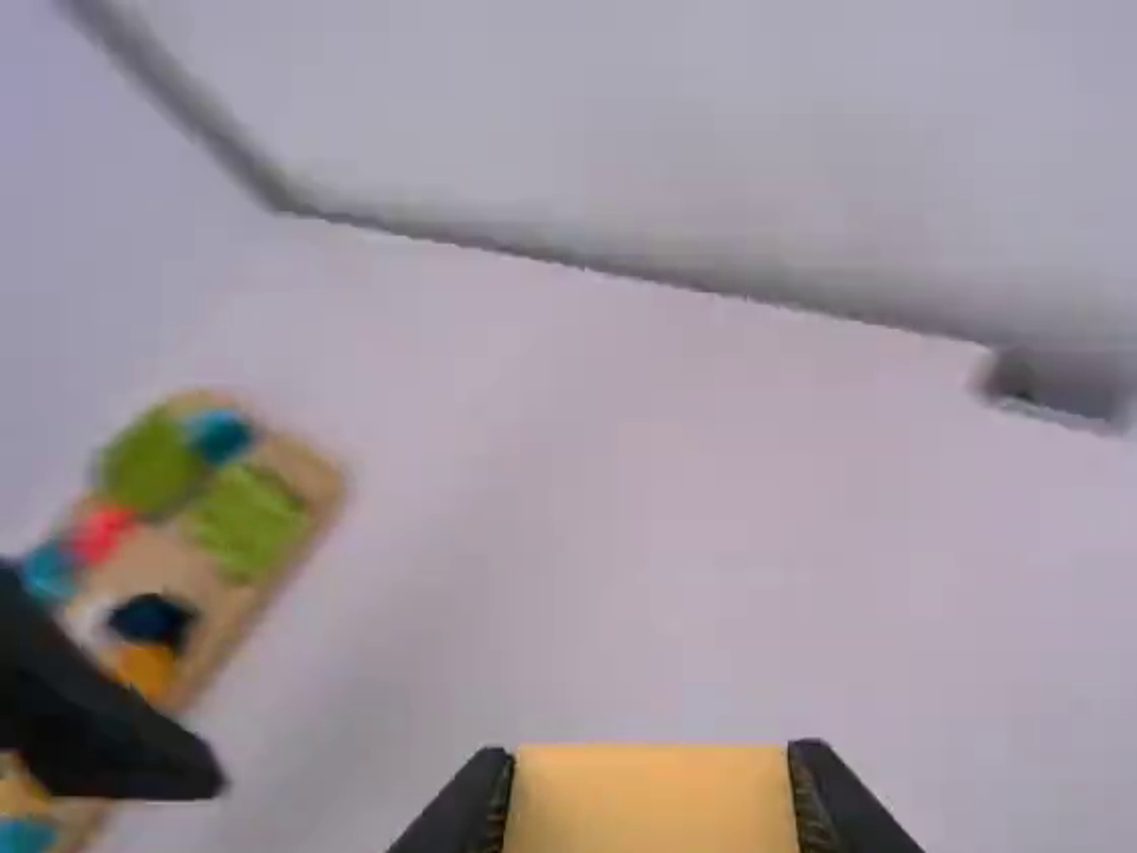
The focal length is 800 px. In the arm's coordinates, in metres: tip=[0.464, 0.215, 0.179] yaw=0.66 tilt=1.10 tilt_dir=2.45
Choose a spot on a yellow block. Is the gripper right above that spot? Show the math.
Yellow block: at (650, 833)
Where the gripper would land: (657, 788)
Gap right in the picture ≈ 0.002 m
Gap up in the picture ≈ -0.007 m
Picture right, in the arm's axes = (cos(yaw), sin(yaw)) = (cos(0.66), sin(0.66)) = (0.790, 0.613)
Picture up, in the arm's axes = (-sin(yaw), cos(yaw)) = (-0.613, 0.790)
Move = gap right * picture right + gap up * picture up = 0.002 * (0.790, 0.613) + (-0.007) * (-0.613, 0.790) = (0.006, -0.004) m
New position = tip + move = (0.464, 0.215) + (0.006, -0.004) = (0.470, 0.211) m
Length of the move = sqrt(0.006^2 + (-0.004)^2) = 0.007 m
Lined up (within 0.02 m)? 0.007 < 0.02, so yes
